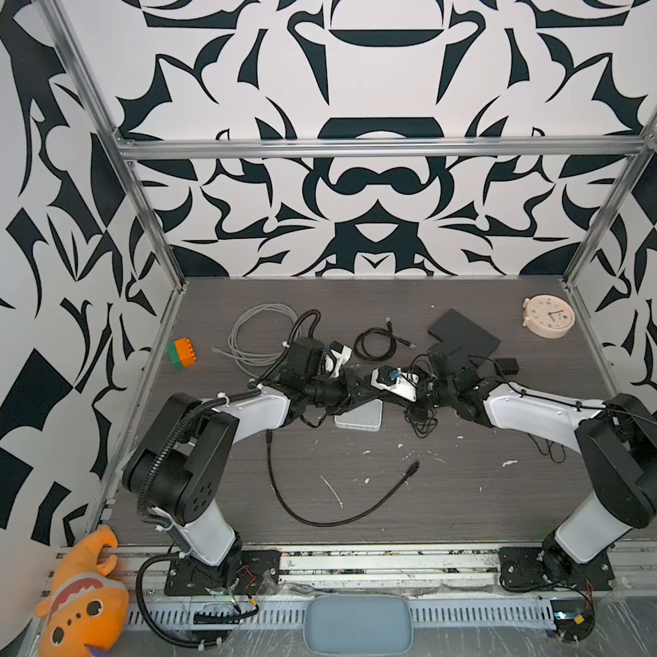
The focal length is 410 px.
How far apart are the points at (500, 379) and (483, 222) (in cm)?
60.1
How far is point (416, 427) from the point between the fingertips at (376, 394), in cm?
13.2
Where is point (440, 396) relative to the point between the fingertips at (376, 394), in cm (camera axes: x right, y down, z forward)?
11.2, -1.8, -11.9
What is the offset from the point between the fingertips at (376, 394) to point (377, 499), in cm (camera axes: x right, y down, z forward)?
-0.1, 20.5, -4.4
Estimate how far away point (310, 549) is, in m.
0.785
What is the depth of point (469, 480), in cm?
85.9
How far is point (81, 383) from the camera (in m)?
0.860
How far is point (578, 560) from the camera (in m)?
0.629
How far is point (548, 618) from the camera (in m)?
0.717
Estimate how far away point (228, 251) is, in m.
1.218
